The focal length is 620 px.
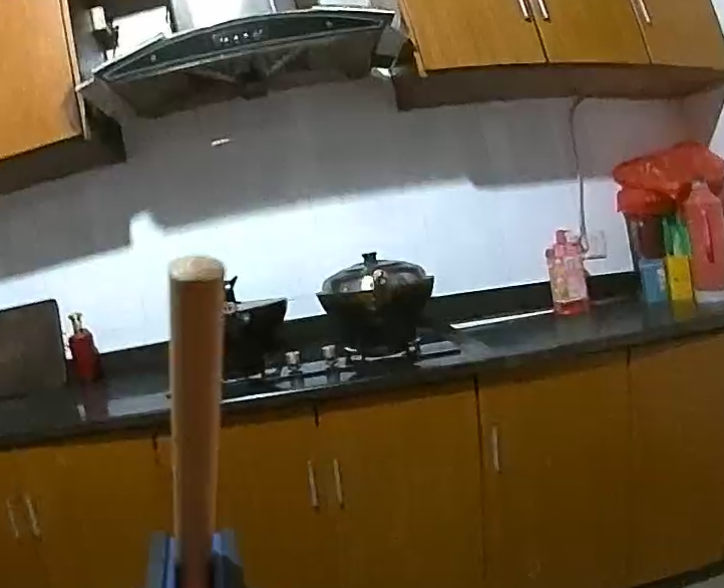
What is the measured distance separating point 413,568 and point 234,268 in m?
1.040

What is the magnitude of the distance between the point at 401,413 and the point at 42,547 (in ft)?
3.139

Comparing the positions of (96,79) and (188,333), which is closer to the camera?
(188,333)

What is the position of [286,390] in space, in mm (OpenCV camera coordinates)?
(-168, 215, 1358)

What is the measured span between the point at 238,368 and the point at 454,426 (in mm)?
574

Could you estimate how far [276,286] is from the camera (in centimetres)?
190.9

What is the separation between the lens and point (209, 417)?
0.085 m

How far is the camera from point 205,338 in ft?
0.261

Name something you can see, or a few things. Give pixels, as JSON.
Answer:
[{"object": "dark counter", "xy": [497, 338]}]

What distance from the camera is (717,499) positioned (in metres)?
1.493

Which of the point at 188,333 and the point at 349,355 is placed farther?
the point at 349,355

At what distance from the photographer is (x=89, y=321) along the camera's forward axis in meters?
1.851

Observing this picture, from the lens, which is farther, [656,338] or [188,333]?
[656,338]

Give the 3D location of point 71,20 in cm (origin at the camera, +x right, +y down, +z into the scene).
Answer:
(-75.5, -81.5, 149.8)

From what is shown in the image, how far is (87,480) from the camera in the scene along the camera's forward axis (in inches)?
51.43

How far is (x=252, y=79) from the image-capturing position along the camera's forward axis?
5.723 feet

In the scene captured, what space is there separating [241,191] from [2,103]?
0.774 m

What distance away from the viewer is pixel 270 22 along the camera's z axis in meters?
1.443
